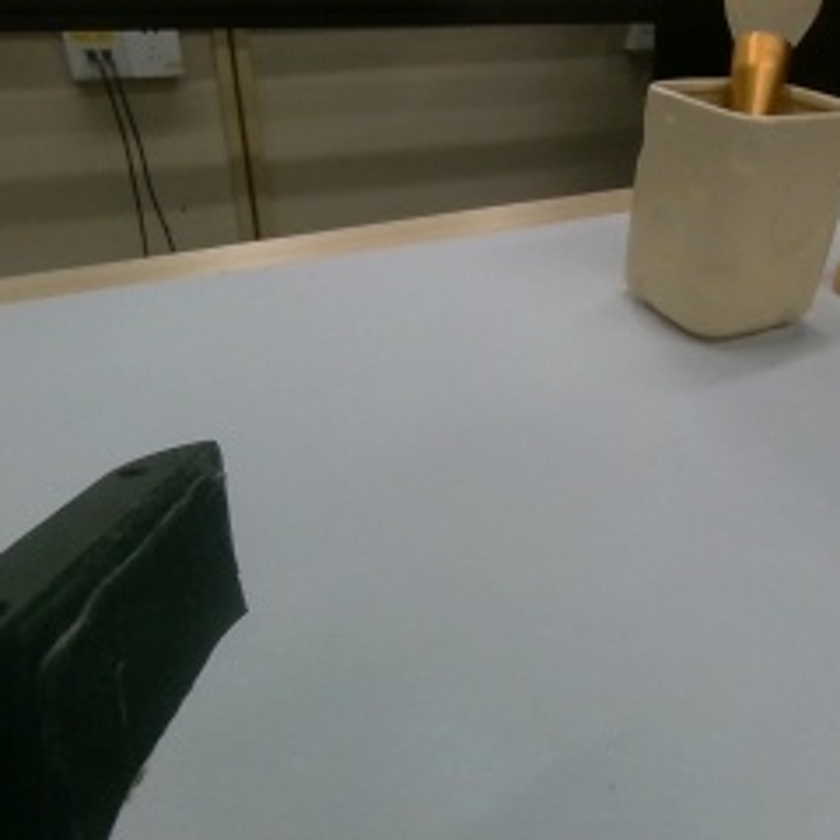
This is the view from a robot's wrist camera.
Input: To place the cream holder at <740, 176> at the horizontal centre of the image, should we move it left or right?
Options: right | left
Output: left
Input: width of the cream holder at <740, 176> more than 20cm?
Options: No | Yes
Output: No
